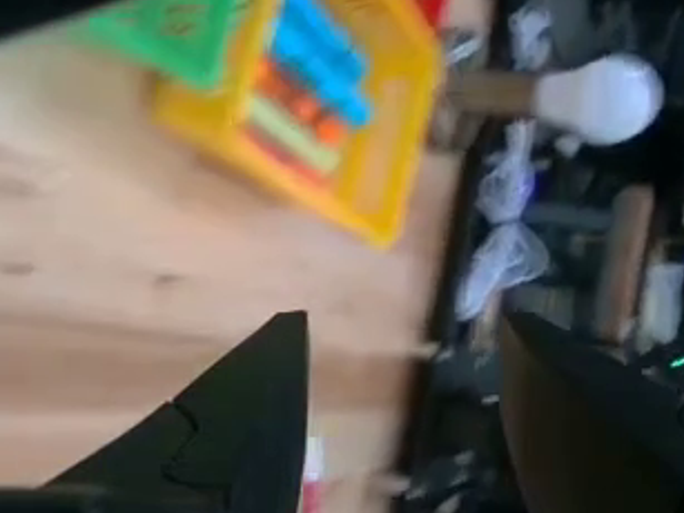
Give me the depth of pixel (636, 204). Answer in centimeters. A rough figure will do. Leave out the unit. 184
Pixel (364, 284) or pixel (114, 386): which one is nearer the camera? pixel (114, 386)
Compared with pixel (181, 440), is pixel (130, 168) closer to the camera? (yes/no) no
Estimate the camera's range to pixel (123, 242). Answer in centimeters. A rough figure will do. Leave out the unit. 29
